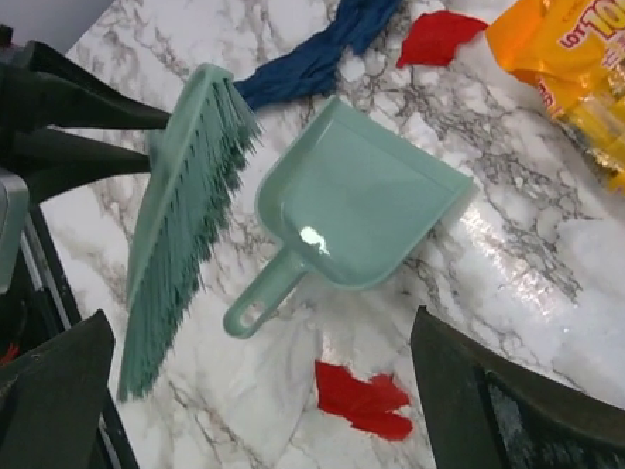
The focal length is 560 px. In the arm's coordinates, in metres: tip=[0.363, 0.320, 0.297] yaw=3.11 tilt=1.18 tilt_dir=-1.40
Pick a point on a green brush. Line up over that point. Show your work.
Green brush: at (199, 160)
Where the gripper would land: (452, 373)
Error right in the image ≈ -0.027 m
Error up in the image ≈ 0.058 m
Image right, in the arm's axes = (cos(yaw), sin(yaw)) = (cos(3.11), sin(3.11)) = (-1.000, 0.032)
Image up, in the arm's axes = (-sin(yaw), cos(yaw)) = (-0.032, -1.000)
Move = error right · image right + error up · image up = -0.027 · (-1.000, 0.032) + 0.058 · (-0.032, -1.000) = (0.025, -0.059) m
Goal = tip + move = (0.363, 0.320) + (0.025, -0.059) = (0.388, 0.261) m
Length of the move = √(0.025² + (-0.059)²) = 0.064 m
Lined up before moving (within 0.02 m)? 0.064 ≥ 0.02, so no
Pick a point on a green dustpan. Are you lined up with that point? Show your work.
Green dustpan: at (353, 197)
Where the gripper would land: (452, 373)
Error right in the image ≈ -0.066 m
Error up in the image ≈ 0.143 m
Image right, in the arm's axes = (cos(yaw), sin(yaw)) = (cos(3.11), sin(3.11)) = (-1.000, 0.032)
Image up, in the arm's axes = (-sin(yaw), cos(yaw)) = (-0.032, -1.000)
Move = error right · image right + error up · image up = -0.066 · (-1.000, 0.032) + 0.143 · (-0.032, -1.000) = (0.061, -0.145) m
Goal = tip + move = (0.363, 0.320) + (0.061, -0.145) = (0.424, 0.175) m
Length of the move = √(0.061² + (-0.145)²) = 0.157 m
Lined up (within 0.02 m)? 0.157 ≥ 0.02, so no
